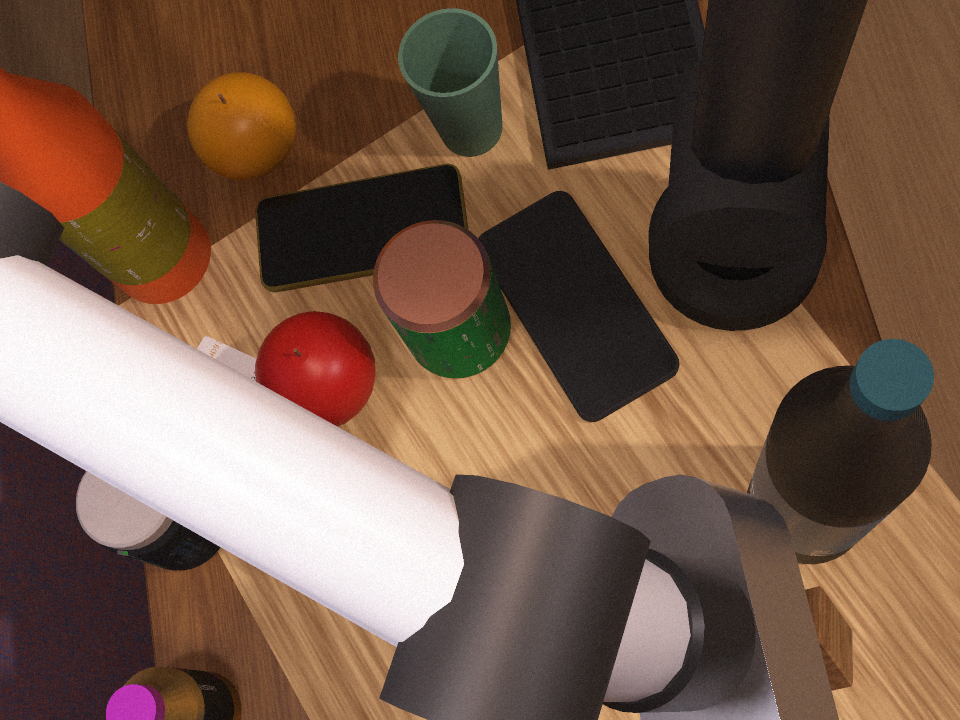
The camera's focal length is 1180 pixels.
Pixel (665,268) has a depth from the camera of seventy-eight centimetres.
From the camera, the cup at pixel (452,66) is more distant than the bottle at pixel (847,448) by thirty centimetres.
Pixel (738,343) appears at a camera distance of seventy-nine centimetres.
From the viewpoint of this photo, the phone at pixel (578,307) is eighty-one centimetres away.
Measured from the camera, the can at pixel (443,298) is seventy-one centimetres away.
